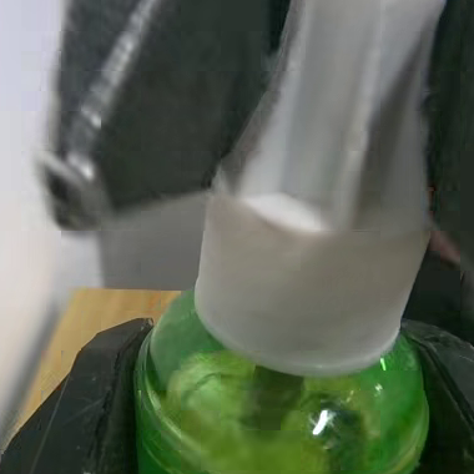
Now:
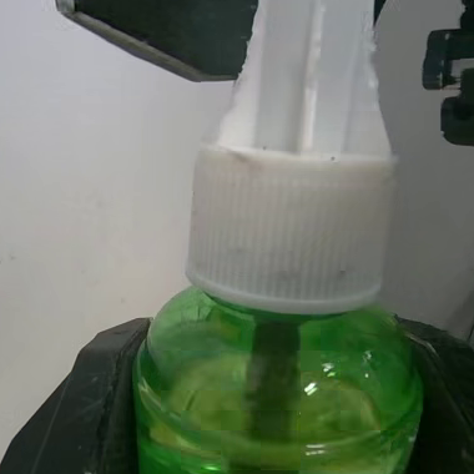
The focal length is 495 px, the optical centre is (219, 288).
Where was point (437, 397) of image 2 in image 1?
on the gripper
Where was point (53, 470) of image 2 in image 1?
on the gripper
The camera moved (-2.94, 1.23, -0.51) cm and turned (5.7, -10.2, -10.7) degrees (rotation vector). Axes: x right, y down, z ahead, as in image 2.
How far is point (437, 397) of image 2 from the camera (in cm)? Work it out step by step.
Same point in image 1: it moves with the camera, so can't triangulate
Depth ≈ 6.8 cm
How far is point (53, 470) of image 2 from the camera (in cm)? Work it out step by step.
Same point in image 1: it moves with the camera, so can't triangulate
Depth ≈ 5.9 cm
